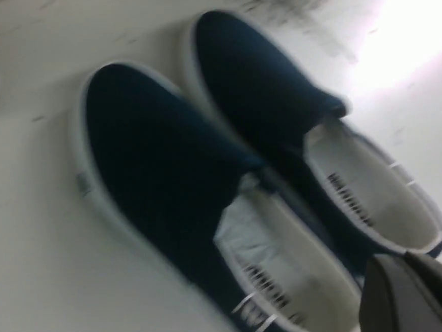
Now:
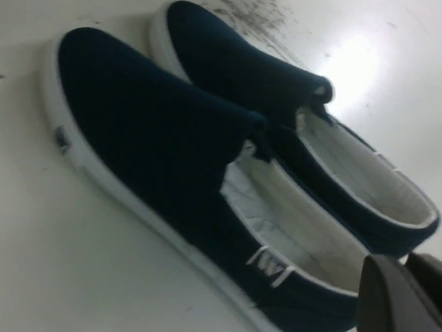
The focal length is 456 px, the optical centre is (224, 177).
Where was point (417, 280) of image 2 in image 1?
on the gripper
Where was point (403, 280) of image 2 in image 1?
on the gripper
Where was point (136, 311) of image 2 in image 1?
out of view
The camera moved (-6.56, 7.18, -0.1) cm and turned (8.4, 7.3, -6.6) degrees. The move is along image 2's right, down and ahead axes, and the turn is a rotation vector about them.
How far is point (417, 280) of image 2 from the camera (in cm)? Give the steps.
Same point in image 1: it moves with the camera, so can't triangulate
Estimated depth ≈ 10.3 cm
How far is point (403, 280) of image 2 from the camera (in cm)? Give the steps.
Same point in image 1: it moves with the camera, so can't triangulate
Estimated depth ≈ 10.2 cm
